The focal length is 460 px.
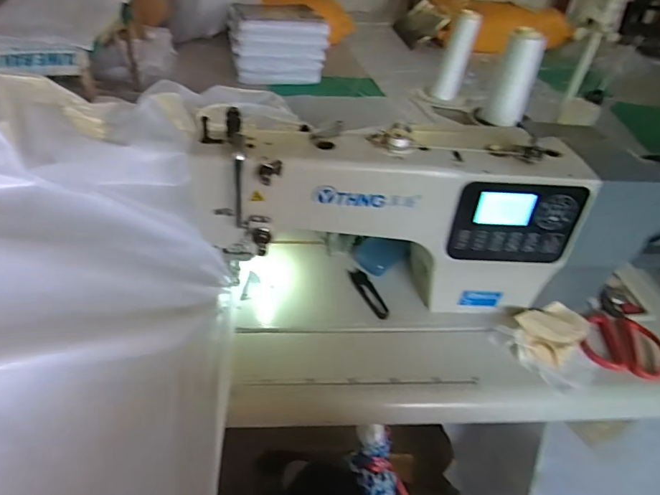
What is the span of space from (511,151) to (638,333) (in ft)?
1.08

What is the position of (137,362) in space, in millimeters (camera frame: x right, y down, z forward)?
(-227, 135, 523)

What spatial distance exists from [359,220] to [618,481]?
0.56 meters

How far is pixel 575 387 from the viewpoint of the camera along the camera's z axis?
588 mm

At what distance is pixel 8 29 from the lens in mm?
1864

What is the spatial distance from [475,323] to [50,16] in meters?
2.43

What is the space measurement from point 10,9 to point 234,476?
2306mm

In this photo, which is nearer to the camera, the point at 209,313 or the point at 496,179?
the point at 496,179

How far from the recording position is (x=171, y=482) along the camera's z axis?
46.1cm

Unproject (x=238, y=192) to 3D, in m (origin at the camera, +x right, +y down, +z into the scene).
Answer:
(-0.100, -0.059, 0.491)

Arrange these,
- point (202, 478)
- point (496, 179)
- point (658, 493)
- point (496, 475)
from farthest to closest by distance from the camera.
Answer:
point (496, 475), point (658, 493), point (496, 179), point (202, 478)

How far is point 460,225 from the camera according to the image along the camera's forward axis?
55.5 cm

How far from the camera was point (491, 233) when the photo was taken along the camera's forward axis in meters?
0.56

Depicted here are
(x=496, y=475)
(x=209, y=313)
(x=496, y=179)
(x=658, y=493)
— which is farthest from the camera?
(x=496, y=475)

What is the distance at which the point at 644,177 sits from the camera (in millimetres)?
632

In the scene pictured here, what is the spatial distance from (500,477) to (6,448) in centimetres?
86.2

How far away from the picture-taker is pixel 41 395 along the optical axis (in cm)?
47.5

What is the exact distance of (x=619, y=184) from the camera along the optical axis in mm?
684

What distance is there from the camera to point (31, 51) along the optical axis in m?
1.88

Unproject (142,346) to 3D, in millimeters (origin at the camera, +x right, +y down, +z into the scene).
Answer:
(-226, 120, 537)

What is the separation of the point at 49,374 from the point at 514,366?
1.834 feet

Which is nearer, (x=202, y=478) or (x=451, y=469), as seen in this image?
(x=202, y=478)

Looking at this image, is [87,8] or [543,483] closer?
[543,483]
